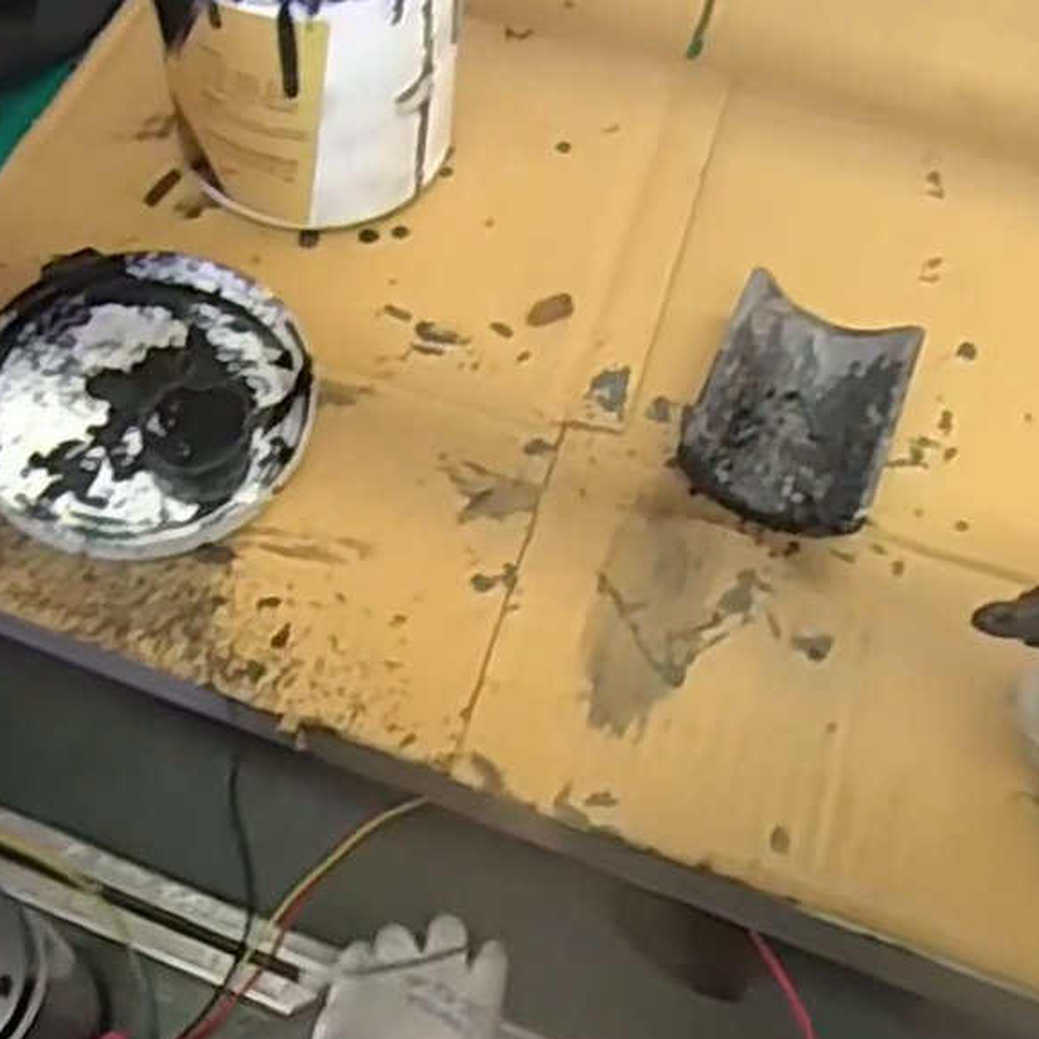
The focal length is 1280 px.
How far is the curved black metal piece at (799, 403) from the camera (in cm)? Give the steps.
Opposite edges: (828, 321), (754, 522)
True size ≈ 7.5 cm
Size in pixels = sqrt((828 - 754)^2 + (522 - 321)^2) = 214 px
Distance = focal length * true size / size in pixels = 1280 * 7.5 / 214 = 44.9 cm
